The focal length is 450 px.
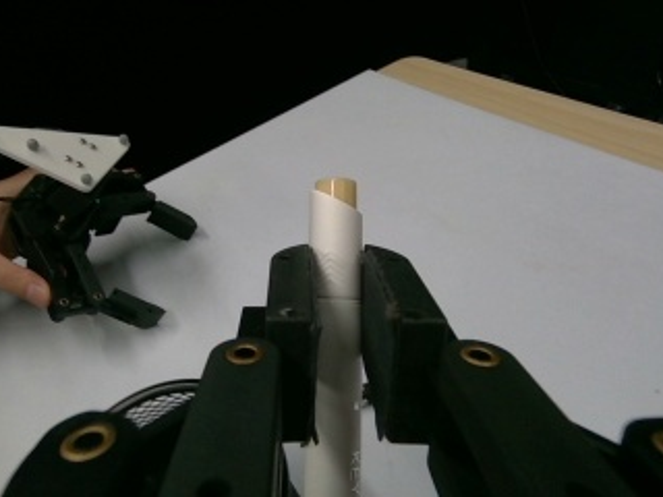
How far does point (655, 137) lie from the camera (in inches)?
16.51

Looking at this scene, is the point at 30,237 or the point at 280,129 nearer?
the point at 30,237

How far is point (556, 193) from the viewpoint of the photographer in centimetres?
36.6

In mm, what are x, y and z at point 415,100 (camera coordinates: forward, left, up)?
(506, -91, 164)

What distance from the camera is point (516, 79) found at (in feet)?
5.287

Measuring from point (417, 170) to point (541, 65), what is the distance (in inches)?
54.96

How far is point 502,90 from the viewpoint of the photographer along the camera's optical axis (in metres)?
0.524

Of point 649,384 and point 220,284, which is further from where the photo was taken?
point 220,284

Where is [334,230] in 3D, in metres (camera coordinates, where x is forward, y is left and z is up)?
(0.100, 0.000, 0.004)

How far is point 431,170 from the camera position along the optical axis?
41.0cm

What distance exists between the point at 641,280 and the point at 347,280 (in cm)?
27.7

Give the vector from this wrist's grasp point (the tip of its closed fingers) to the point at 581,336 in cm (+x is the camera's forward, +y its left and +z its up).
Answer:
(16.3, -14.6, -4.5)

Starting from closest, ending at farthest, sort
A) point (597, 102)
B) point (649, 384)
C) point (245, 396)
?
point (245, 396) → point (649, 384) → point (597, 102)

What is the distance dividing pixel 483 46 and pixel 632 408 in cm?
156.6

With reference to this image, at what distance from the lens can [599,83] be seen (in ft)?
4.836

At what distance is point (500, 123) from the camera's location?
0.447 metres

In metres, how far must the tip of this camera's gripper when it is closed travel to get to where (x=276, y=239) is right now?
0.266

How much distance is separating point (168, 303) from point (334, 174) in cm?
19.1

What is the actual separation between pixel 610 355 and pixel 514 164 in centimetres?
18.8

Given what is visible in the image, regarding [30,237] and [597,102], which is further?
[597,102]

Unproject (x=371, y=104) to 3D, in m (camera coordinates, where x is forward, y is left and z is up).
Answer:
(0.513, -0.044, 0.163)

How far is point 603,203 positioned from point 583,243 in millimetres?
47

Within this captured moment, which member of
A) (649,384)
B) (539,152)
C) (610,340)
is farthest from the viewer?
(539,152)

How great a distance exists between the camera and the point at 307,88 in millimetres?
1123

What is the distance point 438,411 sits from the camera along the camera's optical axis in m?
0.074

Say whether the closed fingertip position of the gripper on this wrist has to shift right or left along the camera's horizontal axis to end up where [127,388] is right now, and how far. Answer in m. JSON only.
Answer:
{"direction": "left", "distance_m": 0.136}

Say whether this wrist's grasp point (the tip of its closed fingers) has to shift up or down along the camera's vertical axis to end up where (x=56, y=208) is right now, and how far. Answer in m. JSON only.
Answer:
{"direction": "up", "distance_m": 0.034}
